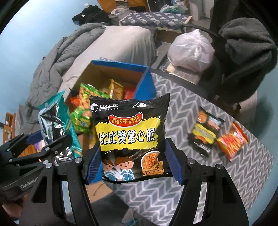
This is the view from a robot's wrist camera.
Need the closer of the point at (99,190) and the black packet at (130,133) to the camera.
the black packet at (130,133)
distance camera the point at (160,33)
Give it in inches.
46.3 inches
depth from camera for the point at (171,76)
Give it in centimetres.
39.0 centimetres
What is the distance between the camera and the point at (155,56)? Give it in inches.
48.2 inches
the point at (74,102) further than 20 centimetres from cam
yes
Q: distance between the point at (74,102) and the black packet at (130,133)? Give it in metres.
0.262 metres
